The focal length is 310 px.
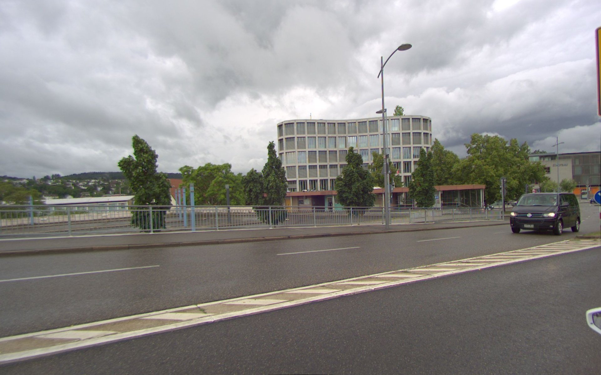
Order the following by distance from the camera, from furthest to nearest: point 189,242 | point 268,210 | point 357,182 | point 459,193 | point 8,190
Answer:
point 8,190 → point 459,193 → point 357,182 → point 268,210 → point 189,242

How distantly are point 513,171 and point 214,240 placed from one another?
44977mm

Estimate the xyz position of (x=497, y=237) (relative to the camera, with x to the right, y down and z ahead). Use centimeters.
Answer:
(740, 175, 1171)

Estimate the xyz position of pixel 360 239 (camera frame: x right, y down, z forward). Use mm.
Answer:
(2048, 1720, 11026)

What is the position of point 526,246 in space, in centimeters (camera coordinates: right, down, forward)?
(683, 166, 940)

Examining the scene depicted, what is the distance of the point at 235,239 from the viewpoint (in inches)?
430

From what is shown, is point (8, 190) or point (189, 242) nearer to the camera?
point (189, 242)

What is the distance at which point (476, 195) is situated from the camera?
4407 cm

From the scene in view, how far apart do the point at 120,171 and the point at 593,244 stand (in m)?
16.1

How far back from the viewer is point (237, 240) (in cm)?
1073

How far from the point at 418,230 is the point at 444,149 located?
44305mm

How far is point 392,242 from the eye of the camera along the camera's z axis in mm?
10337

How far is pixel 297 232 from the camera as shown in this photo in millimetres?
12578

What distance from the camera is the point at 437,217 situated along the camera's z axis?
2138 centimetres

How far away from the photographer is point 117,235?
33.9 ft

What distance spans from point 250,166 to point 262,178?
2.55 ft

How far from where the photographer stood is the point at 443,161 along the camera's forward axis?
5370cm

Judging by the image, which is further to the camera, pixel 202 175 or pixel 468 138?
pixel 202 175

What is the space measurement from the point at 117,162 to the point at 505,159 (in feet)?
167

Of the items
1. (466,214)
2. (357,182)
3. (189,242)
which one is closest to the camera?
(189,242)

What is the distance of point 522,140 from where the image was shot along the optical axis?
48.6 metres

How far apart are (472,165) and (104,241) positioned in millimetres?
49879

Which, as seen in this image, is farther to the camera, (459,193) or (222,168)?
(222,168)
